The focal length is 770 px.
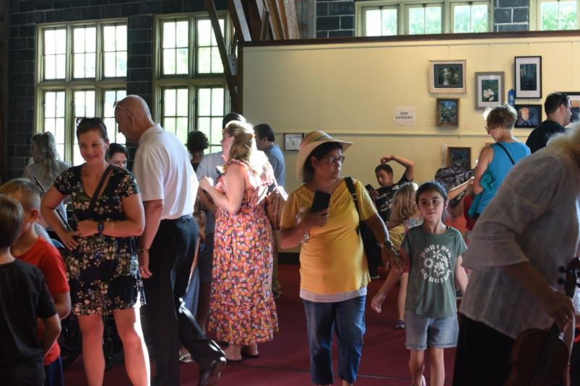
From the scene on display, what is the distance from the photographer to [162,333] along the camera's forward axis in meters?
4.28

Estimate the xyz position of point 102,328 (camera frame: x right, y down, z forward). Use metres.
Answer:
(-0.96, 0.69, 3.90)

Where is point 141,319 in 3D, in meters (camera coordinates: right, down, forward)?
(-0.91, 0.78, 4.70)

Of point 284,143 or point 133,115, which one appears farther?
point 284,143

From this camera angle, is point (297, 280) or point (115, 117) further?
point (297, 280)

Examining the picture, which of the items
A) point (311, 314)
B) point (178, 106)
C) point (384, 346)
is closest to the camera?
point (311, 314)

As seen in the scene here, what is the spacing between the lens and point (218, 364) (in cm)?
446

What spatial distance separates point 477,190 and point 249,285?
1969 mm

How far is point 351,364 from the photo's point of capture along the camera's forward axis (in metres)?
4.03

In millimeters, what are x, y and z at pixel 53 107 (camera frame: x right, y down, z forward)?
(-4145, -1496, 13431)

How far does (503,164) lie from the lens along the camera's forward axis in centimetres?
580

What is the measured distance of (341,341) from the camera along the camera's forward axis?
4004 mm

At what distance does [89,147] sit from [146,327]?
1.19 metres

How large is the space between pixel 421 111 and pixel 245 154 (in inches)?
189

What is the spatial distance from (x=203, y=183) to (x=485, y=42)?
17.1 feet

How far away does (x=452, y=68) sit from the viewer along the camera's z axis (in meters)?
9.22

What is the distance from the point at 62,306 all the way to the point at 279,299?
4511mm

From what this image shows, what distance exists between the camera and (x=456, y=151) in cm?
924

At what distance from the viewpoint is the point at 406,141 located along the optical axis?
9382 mm

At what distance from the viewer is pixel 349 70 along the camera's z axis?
9.62m

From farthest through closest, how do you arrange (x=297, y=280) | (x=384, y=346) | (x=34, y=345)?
1. (x=297, y=280)
2. (x=384, y=346)
3. (x=34, y=345)

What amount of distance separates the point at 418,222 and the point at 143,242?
2.85m

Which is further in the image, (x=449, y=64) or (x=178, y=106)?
(x=178, y=106)
